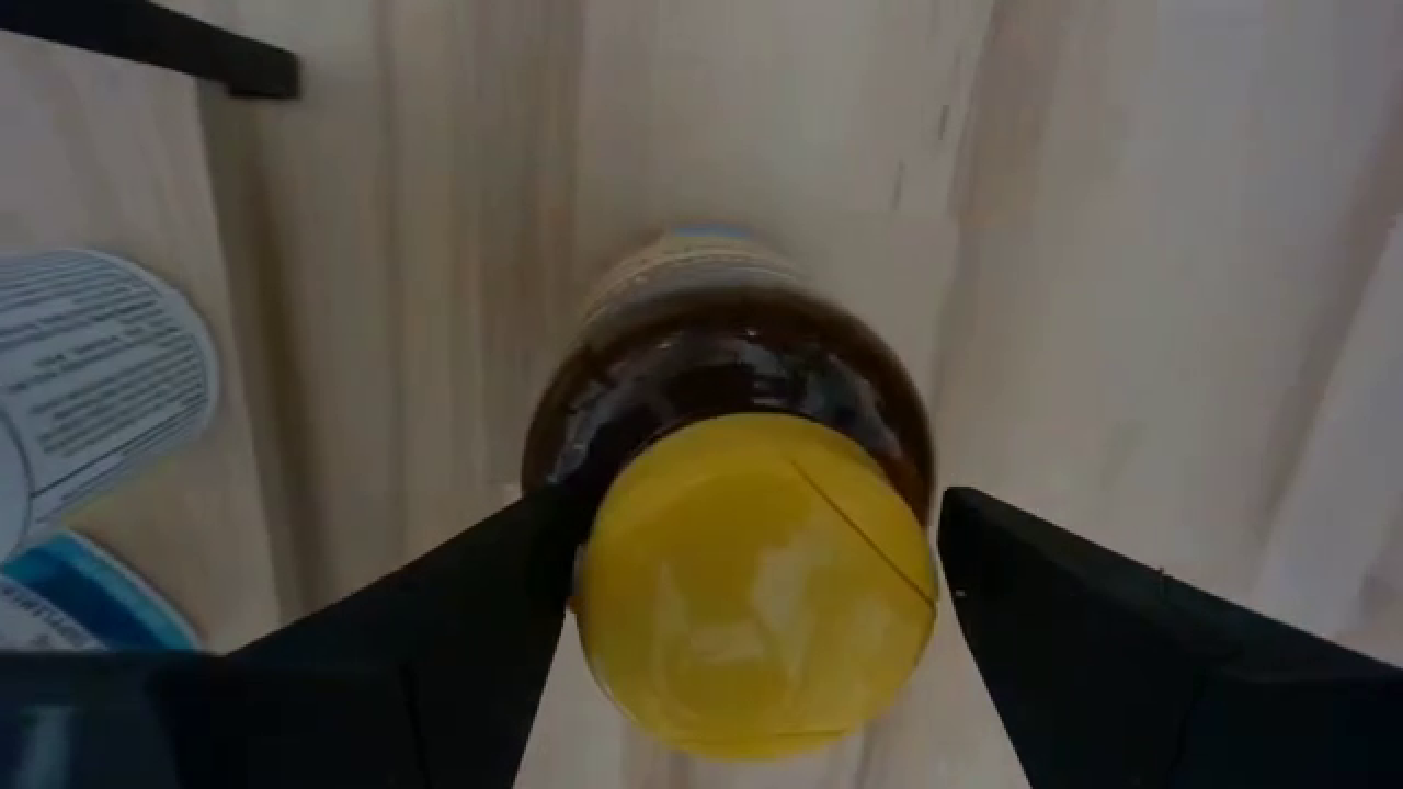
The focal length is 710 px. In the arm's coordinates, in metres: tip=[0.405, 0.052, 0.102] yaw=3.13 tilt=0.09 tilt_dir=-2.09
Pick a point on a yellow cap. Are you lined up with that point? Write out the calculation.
Yellow cap: at (757, 575)
Spot straight below the gripper: (772, 524)
Error right in the picture ≈ -0.004 m
Error up in the picture ≈ 0.004 m
Picture right, in the arm's axes = (cos(yaw), sin(yaw)) = (cos(3.13), sin(3.13)) = (-1.000, 0.012)
Picture up, in the arm's axes = (-sin(yaw), cos(yaw)) = (-0.012, -1.000)
Move = error right · picture right + error up · picture up = -0.004 · (-1.000, 0.012) + 0.004 · (-0.012, -1.000) = (0.004, -0.004) m
Goal = tip + move = (0.405, 0.052) + (0.004, -0.004) = (0.409, 0.048) m
Distance to move = √(0.004² + (-0.004)²) = 0.006 m
Lined up (within 0.02 m)? 0.006 < 0.02, so yes
